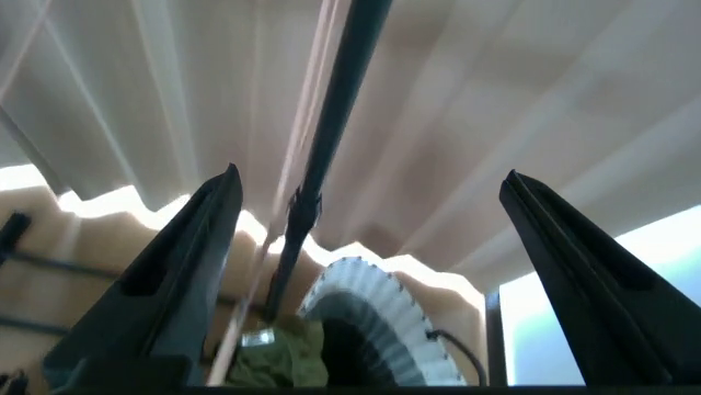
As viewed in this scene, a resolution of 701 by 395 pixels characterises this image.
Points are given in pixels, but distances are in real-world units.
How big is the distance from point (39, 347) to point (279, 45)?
881 millimetres

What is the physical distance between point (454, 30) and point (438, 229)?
59.0cm

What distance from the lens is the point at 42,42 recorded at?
52.3 cm

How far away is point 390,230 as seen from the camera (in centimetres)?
103.1

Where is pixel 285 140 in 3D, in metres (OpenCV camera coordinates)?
(-0.129, -0.117, 0.733)

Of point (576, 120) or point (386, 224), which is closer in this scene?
point (576, 120)

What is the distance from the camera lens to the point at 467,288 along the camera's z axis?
115.4 cm

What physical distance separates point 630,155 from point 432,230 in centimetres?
49.7

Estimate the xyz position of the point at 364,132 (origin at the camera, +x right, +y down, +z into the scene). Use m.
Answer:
(0.032, -0.131, 0.715)

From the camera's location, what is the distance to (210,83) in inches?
23.35

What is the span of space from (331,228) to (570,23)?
0.75 meters

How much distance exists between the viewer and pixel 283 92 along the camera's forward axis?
0.61m

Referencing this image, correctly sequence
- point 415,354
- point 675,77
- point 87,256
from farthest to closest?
1. point 87,256
2. point 415,354
3. point 675,77

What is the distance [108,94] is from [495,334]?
114.6 centimetres

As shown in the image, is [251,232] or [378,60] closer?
[378,60]

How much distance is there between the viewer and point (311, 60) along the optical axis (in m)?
0.55

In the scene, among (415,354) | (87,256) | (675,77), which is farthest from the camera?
(87,256)

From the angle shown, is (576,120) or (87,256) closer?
(576,120)

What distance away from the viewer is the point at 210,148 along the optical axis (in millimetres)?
750

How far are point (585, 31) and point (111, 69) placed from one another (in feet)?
2.32

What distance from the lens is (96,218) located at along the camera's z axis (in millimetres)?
955

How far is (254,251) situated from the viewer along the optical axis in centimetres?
102.1

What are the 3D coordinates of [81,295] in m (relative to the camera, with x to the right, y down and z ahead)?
(-0.660, 0.241, 0.874)
